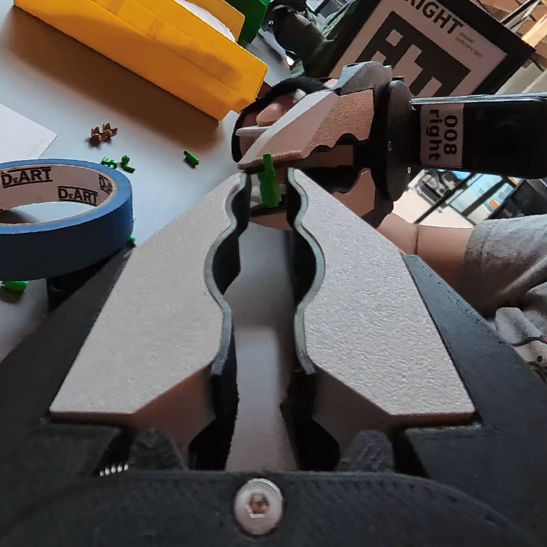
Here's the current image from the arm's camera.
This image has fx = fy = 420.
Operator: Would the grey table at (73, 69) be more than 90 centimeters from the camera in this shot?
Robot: Nope.
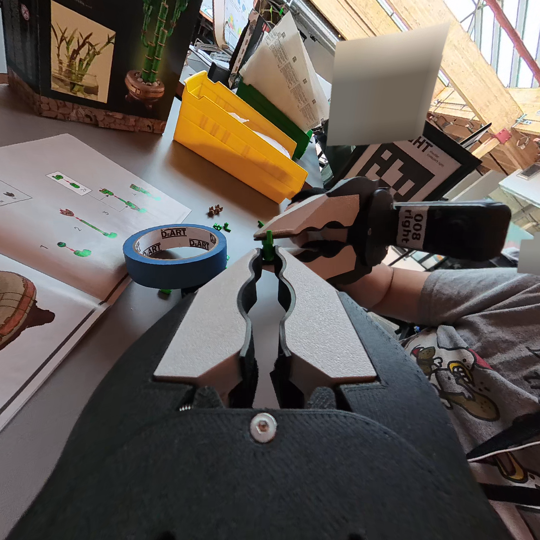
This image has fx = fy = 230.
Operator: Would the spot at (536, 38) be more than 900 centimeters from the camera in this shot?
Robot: Nope.
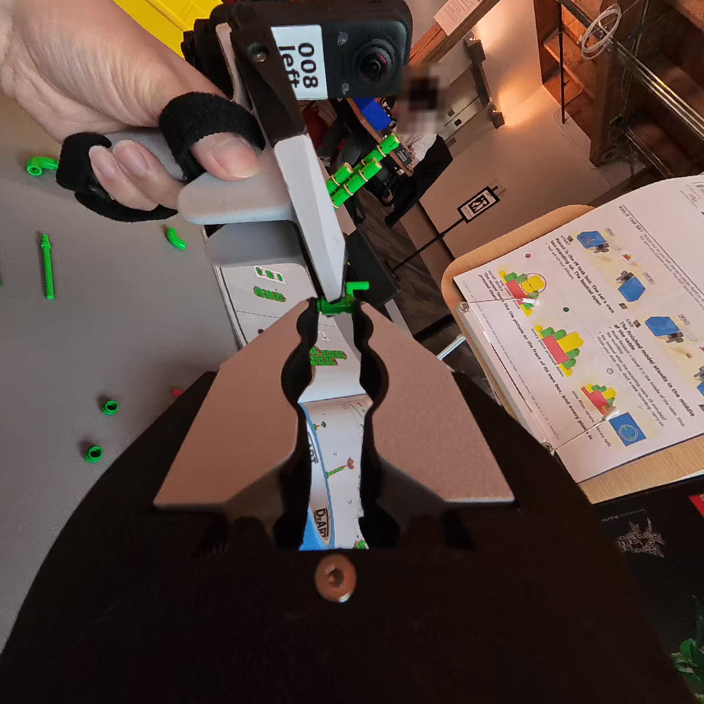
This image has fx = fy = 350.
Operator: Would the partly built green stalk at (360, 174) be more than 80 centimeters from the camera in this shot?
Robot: Nope.
